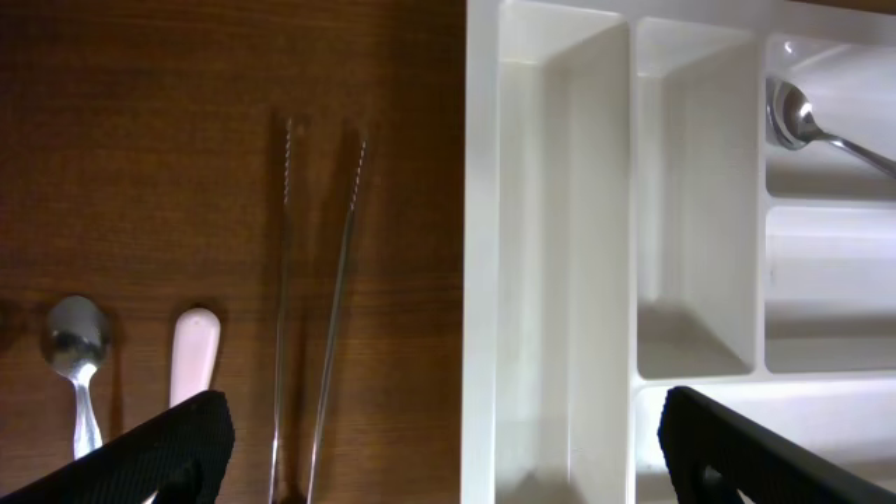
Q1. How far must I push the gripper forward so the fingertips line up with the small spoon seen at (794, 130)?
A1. That'd be 0.230 meters.

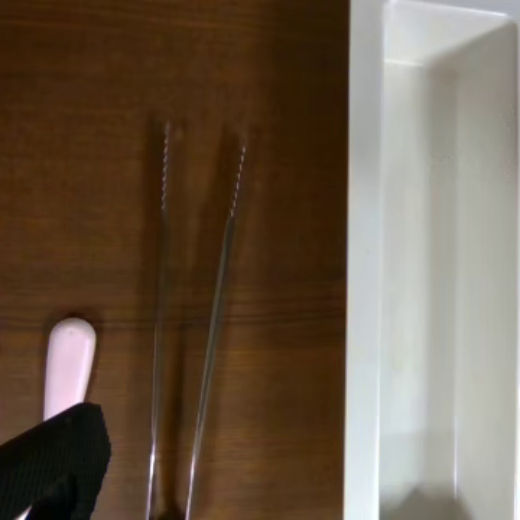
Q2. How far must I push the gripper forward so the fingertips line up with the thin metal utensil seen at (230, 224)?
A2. That'd be 0.172 meters.

